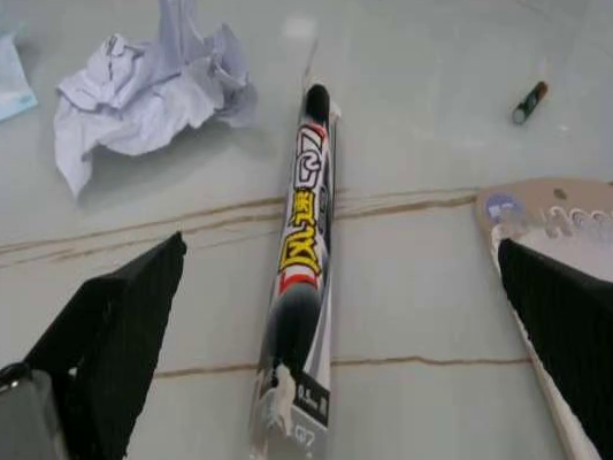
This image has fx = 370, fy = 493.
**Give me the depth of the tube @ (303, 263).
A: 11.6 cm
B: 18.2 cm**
B

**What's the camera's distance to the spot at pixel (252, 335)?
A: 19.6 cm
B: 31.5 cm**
A

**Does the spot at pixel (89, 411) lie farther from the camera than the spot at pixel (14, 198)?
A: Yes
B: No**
B

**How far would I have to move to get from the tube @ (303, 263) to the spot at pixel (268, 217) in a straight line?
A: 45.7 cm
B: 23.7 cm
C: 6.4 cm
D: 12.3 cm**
C

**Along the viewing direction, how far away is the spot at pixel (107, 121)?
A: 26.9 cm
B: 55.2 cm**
A

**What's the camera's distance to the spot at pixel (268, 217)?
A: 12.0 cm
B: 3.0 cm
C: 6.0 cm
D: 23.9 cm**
D

